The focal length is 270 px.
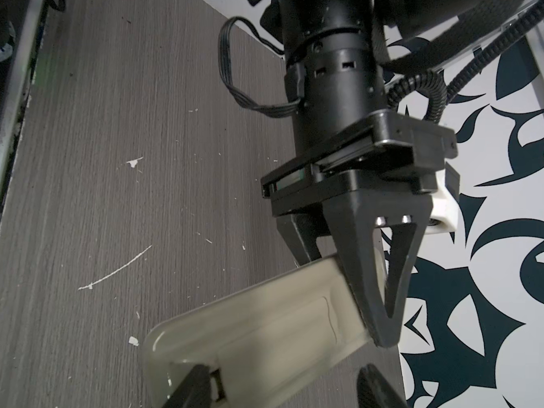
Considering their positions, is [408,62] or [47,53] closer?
[408,62]

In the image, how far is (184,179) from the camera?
1.254 ft

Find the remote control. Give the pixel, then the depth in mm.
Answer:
(259,334), 108 mm

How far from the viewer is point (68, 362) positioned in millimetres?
252

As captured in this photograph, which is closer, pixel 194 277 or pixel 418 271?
pixel 194 277

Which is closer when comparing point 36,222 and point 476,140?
point 36,222

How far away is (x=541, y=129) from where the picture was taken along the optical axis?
53.9 cm

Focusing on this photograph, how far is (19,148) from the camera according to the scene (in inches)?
10.98

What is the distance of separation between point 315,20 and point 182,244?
0.28m

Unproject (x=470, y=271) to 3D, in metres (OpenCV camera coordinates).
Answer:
(0.445, 0.143, 0.580)

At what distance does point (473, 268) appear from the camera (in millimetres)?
576

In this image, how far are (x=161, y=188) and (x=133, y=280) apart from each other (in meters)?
0.11

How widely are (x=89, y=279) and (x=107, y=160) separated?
127 mm

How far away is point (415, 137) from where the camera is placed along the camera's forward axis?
117mm

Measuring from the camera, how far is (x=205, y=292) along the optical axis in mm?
355

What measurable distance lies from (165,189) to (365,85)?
0.944 feet

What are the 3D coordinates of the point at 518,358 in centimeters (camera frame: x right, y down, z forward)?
(48.5, 28.3, 49.1)

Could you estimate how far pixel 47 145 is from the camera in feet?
0.97
